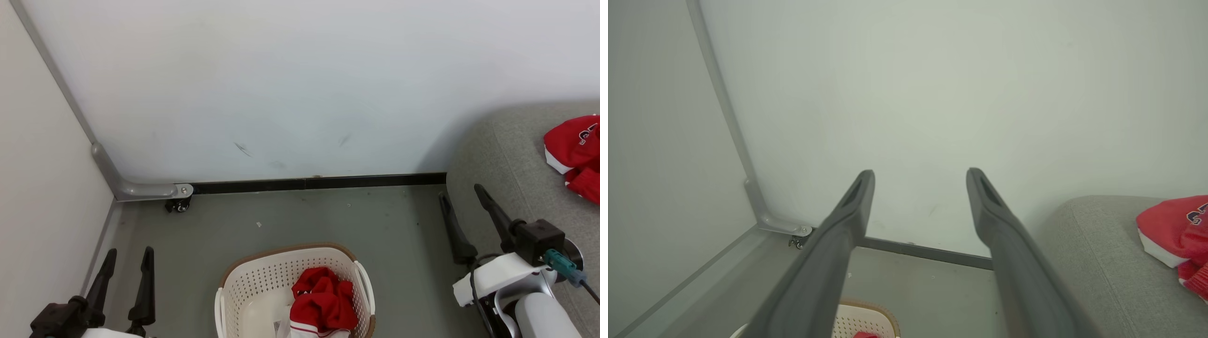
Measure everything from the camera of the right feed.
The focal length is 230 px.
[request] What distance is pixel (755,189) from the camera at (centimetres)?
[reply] roughly 75.3 centimetres
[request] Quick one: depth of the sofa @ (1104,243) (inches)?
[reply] roughly 13.2 inches
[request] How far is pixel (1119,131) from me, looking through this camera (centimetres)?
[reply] roughly 43.5 centimetres
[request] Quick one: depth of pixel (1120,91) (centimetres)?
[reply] roughly 40.6 centimetres
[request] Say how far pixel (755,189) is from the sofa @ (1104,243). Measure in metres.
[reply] roughly 0.901 metres
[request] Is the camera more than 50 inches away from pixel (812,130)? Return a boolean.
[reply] false
